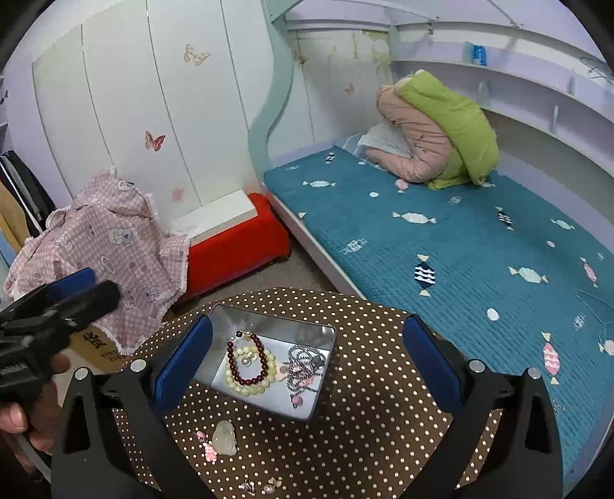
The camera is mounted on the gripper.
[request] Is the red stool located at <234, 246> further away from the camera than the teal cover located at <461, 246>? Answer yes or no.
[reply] Yes
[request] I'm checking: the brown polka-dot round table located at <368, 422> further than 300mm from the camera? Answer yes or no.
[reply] No
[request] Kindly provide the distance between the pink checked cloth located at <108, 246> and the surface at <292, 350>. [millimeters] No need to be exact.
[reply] 898
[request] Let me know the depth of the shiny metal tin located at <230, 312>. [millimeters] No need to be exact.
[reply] 259
